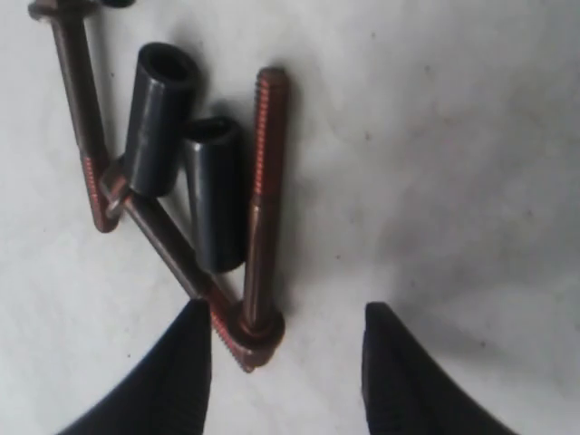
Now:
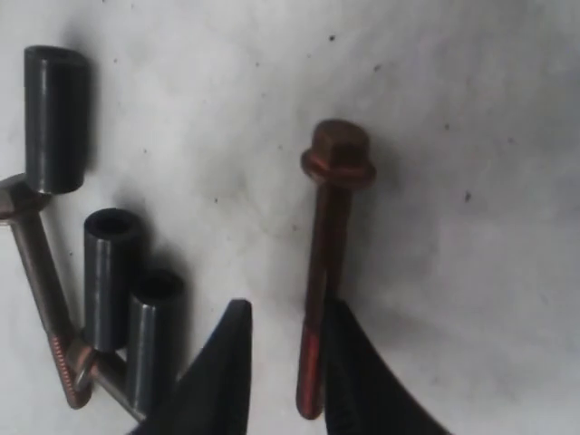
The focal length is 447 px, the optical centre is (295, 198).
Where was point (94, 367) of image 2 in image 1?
[128, 200]
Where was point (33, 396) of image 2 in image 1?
[63, 214]
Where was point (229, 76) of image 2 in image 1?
out of view
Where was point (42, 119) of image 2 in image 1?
out of view
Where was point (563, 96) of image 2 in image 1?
out of view
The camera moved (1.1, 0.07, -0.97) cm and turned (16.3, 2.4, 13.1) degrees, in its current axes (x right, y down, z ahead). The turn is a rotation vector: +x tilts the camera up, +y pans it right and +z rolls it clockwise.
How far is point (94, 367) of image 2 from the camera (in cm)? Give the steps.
Same point in image 1: (128, 200)
Lens distortion: small
Corrected for the turn = (128, 200) rotated by (-16.3, -2.4, -13.1) degrees = (117, 375)
Disparity in x = 117 − 94 = 23 px
Pixels from centre = 117 − 295 = -178 px
Depth = (focal length × move right − pixels from centre × move ahead) ÷ disparity = (447 × 1.1 − (-178) × (-0.97)) ÷ 23 = (491.7 − 172.66) ÷ 23 = 319.04 ÷ 23 = 13.9 cm
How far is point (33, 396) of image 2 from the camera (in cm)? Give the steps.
Same point in image 1: (63, 214)
Lens distortion: small
Corrected for the turn = (63, 214) rotated by (-16.3, -2.4, -13.1) degrees = (47, 409)
Disparity in x = 47 − 33 = 14 px
Pixels from centre = 47 − 295 = -248 px
Depth = (focal length × move right − pixels from centre × move ahead) ÷ disparity = (447 × 1.1 − (-248) × (-0.97)) ÷ 14 = (491.7 − 240.56) ÷ 14 = 251.14 ÷ 14 = 17.9 cm
